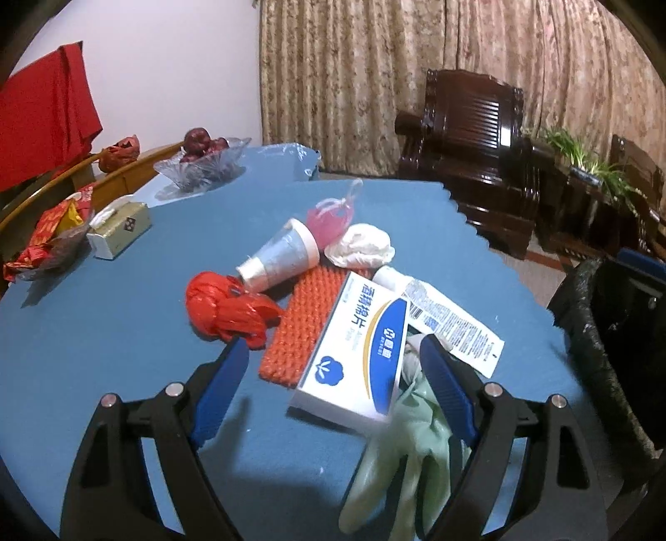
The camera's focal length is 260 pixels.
For this image, determine the depth of the paper cup @ (283, 258). In centimetres, please. Leave out the unit.
=> 21.2
Distance of the red plastic bag @ (225, 308) from the lens (centimetres)? Leave out the unit.
=> 19.0
the depth at the pale green glove @ (396, 456) (centimetres)? Leave out the unit.
=> 11.7
